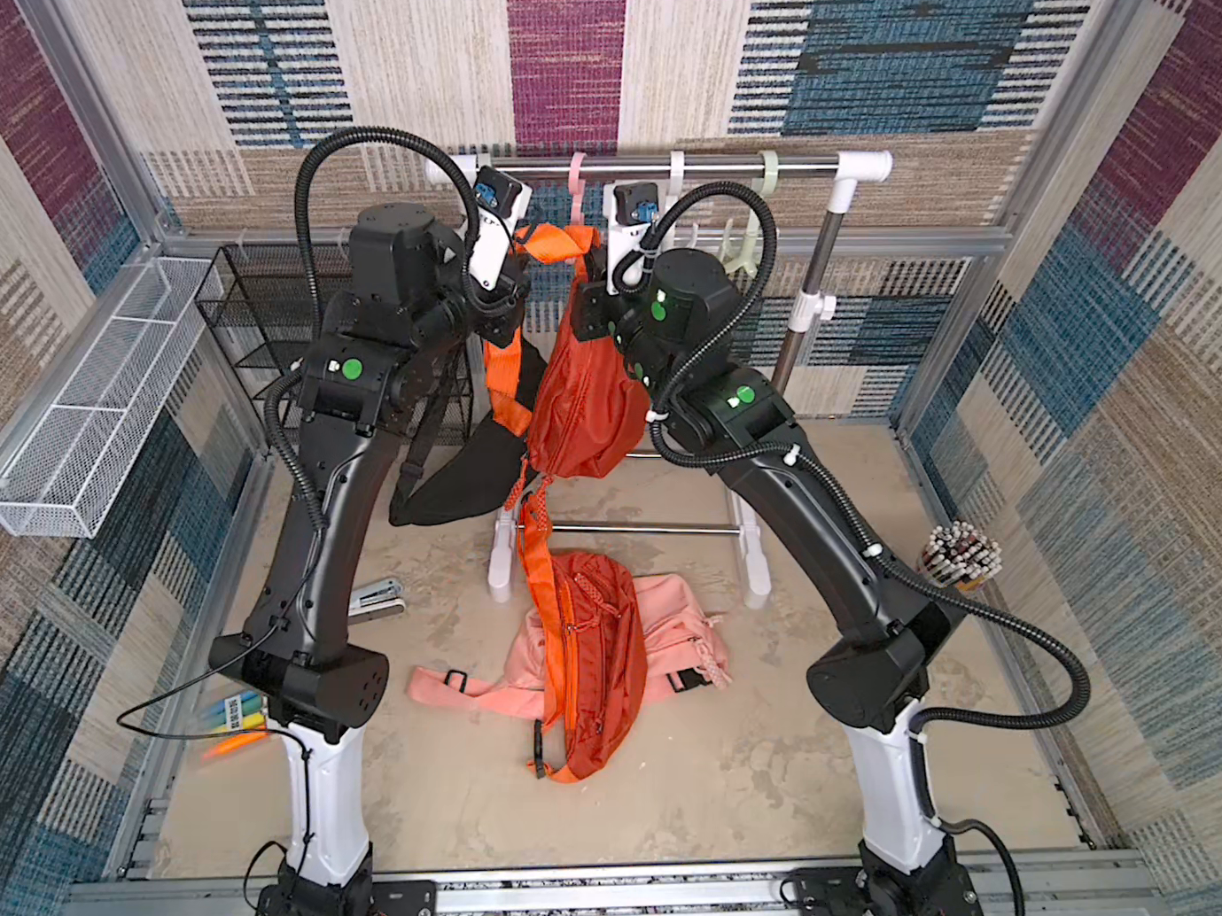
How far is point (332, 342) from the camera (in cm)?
49.8
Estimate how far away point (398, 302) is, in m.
0.500
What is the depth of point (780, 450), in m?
0.521
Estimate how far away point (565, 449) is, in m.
0.807
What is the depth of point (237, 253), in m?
0.940
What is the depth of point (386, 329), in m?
0.515
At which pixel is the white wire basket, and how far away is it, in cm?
(166, 314), 90.7 cm
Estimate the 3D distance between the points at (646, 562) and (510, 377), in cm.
41.8
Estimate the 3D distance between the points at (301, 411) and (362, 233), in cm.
13.9
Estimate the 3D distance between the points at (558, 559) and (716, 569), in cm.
25.1
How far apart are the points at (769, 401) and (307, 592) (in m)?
0.387
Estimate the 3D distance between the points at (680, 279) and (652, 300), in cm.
2.8
